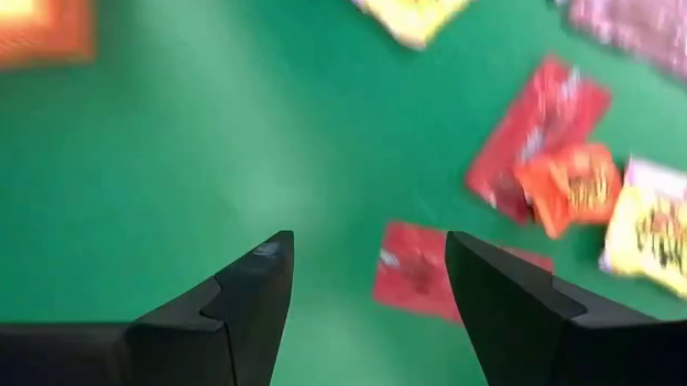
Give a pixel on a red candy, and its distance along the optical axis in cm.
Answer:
(418, 272), 23.5 cm

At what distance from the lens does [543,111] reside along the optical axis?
0.243 m

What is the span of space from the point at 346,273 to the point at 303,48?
160 mm

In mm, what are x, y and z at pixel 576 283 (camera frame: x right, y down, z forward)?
(154, 60, 234)

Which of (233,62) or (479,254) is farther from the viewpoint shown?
(233,62)

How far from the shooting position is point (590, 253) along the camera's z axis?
0.236m

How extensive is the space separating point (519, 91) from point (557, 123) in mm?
34

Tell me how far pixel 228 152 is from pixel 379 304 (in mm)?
144

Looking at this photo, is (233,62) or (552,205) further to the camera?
(233,62)

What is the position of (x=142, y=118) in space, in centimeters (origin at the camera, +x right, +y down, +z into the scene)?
(-14.1, -5.2, 25.0)

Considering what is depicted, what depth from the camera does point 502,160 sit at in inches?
9.43

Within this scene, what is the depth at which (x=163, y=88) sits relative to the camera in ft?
0.826

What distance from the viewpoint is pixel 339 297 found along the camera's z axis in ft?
0.768

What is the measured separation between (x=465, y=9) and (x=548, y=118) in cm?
9.8

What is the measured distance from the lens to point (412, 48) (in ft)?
0.830

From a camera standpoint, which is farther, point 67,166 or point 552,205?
point 67,166

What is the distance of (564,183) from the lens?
8.59 inches

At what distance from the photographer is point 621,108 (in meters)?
0.246
